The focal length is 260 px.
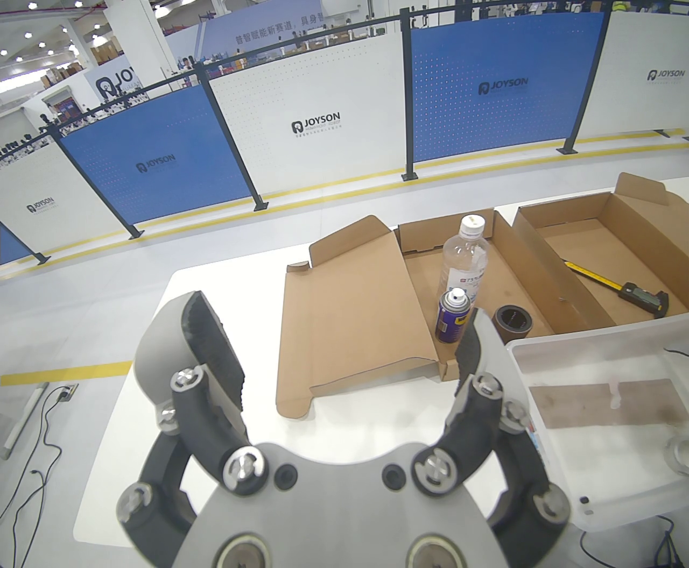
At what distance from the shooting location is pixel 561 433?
12.78 inches

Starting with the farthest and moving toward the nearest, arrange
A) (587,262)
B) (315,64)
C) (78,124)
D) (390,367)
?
(78,124), (315,64), (587,262), (390,367)

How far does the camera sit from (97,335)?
179.4 cm

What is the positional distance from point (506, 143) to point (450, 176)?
23.67 inches

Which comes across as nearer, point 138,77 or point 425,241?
point 425,241

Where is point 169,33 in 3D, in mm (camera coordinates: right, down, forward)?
(-1360, -2091, 1860)

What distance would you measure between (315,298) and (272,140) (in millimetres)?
2196

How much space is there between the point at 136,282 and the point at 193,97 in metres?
1.576

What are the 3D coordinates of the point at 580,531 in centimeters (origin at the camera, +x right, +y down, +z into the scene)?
(27.8, 27.2, 25.5)

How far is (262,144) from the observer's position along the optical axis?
2212mm

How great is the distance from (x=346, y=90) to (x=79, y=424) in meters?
2.836

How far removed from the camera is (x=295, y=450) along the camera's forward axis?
14.88 inches

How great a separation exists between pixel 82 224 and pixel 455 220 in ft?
12.846

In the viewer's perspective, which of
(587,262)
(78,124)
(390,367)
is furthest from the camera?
(78,124)

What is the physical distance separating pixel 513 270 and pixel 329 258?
38.1 centimetres

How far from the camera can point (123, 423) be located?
17.99 inches

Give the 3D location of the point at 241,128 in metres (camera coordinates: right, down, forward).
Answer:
(-0.825, -1.403, 2.107)

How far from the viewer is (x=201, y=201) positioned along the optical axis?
2.587 m

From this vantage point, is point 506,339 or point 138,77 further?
point 138,77

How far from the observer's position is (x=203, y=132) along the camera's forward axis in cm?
210.5

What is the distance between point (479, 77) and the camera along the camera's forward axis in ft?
6.104

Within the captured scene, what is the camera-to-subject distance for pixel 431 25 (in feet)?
5.528

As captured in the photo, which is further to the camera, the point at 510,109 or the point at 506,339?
the point at 510,109
